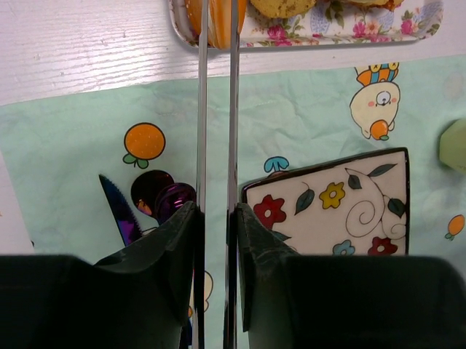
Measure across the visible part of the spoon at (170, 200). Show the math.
Actual span ≈ 4.1 cm
Edges: (154, 212), (191, 187)
Span in the image = √((191 − 154)² + (212 − 187)²) = 45 px
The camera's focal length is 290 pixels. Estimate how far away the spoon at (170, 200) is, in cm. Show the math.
Distance = focal length × actual span ÷ span in the image = 290 × 4.1 ÷ 45 = 26.4 cm
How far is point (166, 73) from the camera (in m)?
0.248
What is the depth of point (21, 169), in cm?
23.0
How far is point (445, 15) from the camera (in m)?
0.328
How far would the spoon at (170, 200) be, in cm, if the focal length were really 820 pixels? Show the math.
Distance = focal length × actual span ÷ span in the image = 820 × 4.1 ÷ 45 = 74.7 cm
